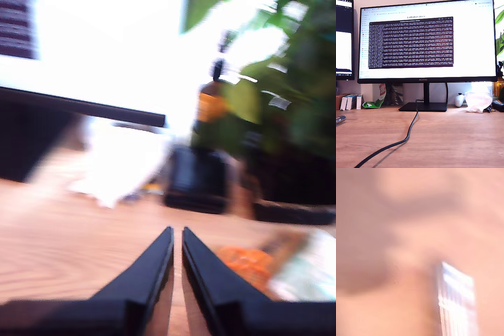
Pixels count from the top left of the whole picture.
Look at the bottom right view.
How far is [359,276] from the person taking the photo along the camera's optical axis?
0.228m

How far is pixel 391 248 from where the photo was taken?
0.759ft

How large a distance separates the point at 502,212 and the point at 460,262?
0.041 metres

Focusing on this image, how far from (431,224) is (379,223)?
0.104ft

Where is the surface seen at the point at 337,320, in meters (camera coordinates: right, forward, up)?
(-0.049, 0.226, -0.041)

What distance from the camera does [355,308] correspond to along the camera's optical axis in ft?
0.748

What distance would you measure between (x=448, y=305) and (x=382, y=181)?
86mm

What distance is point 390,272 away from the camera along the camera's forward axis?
0.232m

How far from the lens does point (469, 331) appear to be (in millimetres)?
245

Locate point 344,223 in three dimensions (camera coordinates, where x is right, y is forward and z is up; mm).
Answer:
(-43, 224, 17)

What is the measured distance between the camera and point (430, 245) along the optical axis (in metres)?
0.237

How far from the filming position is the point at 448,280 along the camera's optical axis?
0.789 ft

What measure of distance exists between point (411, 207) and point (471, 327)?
0.278 ft

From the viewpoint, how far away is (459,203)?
24.0cm

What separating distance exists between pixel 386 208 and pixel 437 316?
0.242 feet

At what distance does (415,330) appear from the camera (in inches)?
9.33

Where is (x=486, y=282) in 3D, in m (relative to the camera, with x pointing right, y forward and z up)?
(0.043, 0.246, -0.020)
